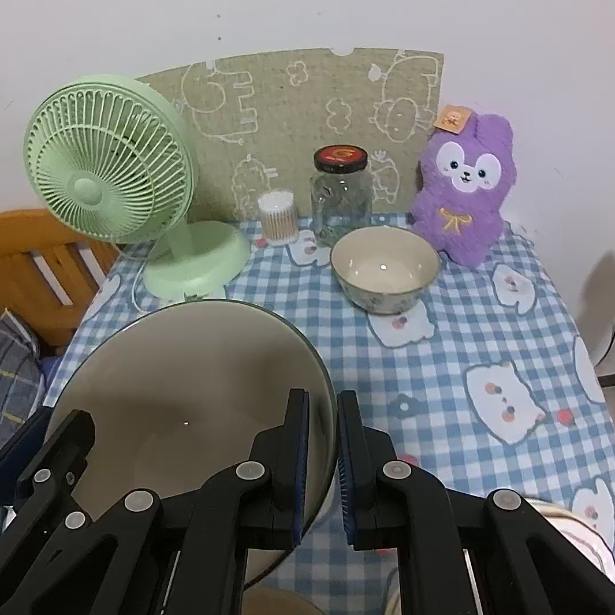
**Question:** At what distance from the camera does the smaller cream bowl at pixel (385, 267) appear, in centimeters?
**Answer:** 44.5 cm

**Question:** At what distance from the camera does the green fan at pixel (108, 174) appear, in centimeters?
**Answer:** 28.0 cm

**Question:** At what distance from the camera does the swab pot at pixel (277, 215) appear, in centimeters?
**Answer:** 49.3 cm

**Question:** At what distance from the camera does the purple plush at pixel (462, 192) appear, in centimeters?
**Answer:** 42.6 cm

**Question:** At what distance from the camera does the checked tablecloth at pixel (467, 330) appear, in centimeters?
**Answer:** 40.9 cm

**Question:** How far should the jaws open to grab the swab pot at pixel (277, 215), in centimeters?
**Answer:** 5.4 cm

